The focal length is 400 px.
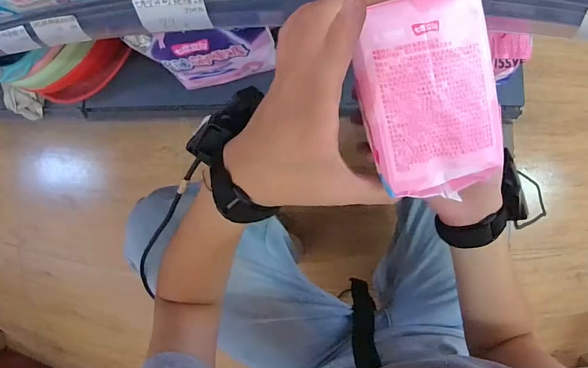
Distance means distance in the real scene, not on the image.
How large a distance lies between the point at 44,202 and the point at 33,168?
110 millimetres

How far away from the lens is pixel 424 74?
0.570 ft

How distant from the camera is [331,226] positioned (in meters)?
0.841

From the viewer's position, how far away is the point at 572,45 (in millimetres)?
702

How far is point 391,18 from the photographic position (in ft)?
0.548

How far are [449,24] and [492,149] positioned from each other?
2.70 inches

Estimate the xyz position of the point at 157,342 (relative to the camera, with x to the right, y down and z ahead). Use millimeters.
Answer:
(-131, 152, 341)

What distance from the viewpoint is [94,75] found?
26.94 inches

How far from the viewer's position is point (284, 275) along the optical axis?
1.673 ft

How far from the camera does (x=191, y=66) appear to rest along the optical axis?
0.593 meters

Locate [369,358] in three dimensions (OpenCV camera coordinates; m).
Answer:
(0.088, 0.221, 0.458)

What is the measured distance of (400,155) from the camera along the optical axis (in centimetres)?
19.2

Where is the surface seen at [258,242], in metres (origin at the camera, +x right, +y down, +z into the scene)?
(-0.046, 0.075, 0.508)

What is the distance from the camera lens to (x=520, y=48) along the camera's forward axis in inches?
18.68
